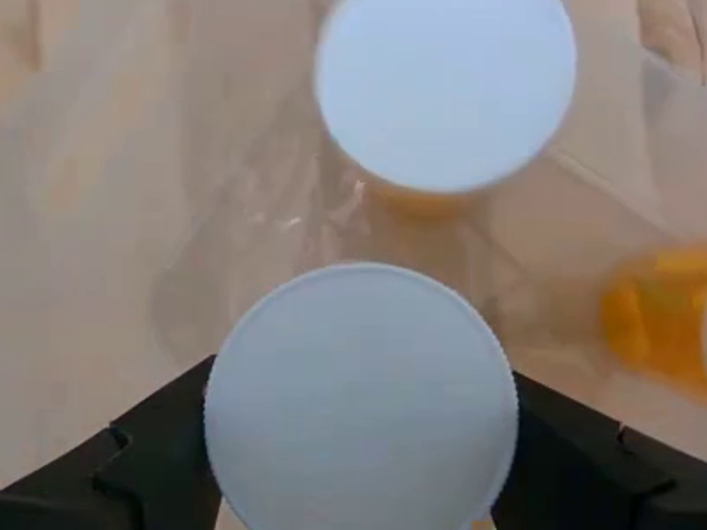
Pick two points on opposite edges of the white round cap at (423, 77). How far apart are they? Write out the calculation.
Physical size ≈ 4.4 cm
Opposite edges: (316, 77), (574, 77)
Size in pixels = 574 - 316 = 258 px
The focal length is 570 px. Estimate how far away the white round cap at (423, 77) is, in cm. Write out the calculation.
Depth = focal length × physical size / size in pixels = 570 × 4.4 / 258 = 9.7 cm
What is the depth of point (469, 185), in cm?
9.9
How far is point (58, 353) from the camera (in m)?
0.190
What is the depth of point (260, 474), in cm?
9.0
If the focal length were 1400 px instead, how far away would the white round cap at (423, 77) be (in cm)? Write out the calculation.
Depth = focal length × physical size / size in pixels = 1400 × 4.4 / 258 = 23.9 cm
